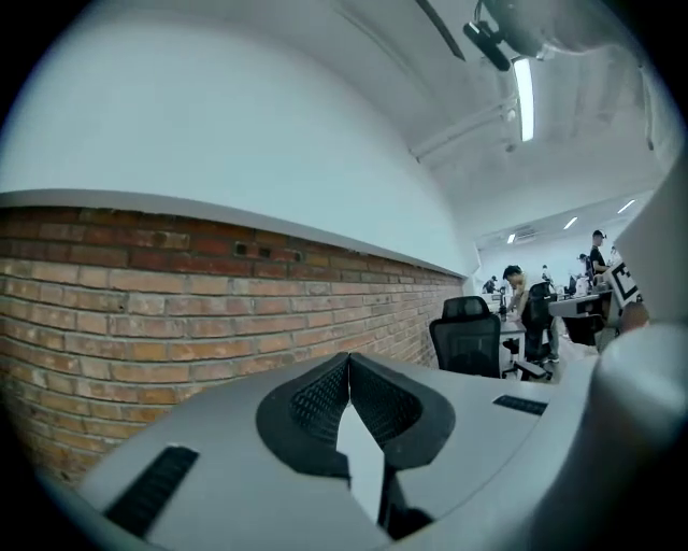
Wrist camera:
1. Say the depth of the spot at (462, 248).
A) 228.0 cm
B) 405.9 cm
A
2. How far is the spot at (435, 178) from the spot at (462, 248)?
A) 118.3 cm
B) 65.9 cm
A
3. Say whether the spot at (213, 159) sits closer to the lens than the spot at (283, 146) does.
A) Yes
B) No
A
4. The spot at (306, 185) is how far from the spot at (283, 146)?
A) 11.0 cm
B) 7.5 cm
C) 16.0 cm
C
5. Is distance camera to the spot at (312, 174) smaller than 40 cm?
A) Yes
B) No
B
